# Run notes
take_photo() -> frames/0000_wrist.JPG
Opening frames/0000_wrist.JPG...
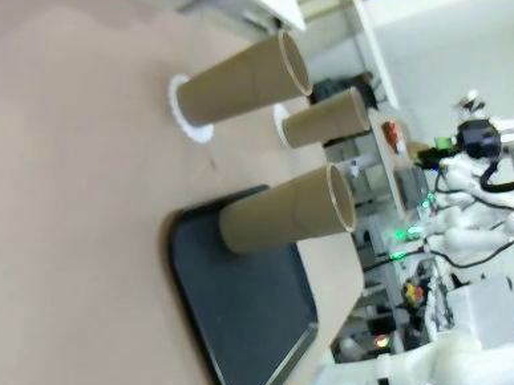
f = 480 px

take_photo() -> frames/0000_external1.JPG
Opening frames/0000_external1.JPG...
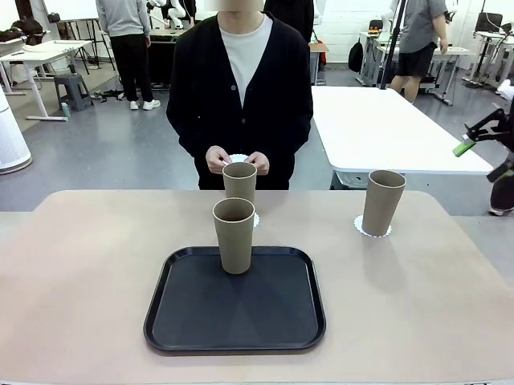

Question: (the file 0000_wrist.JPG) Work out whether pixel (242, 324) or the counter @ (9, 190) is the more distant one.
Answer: pixel (242, 324)

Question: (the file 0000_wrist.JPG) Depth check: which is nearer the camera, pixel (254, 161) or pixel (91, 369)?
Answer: pixel (91, 369)

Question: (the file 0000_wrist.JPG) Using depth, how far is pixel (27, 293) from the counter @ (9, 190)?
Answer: approx. 8.2 cm

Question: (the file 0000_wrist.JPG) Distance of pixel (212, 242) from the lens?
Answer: approx. 59.5 cm

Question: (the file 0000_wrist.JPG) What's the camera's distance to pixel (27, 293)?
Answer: approx. 33.4 cm

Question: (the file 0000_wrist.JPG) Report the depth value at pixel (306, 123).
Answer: approx. 91.7 cm

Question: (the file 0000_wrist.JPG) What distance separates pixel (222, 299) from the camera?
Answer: approx. 57.4 cm

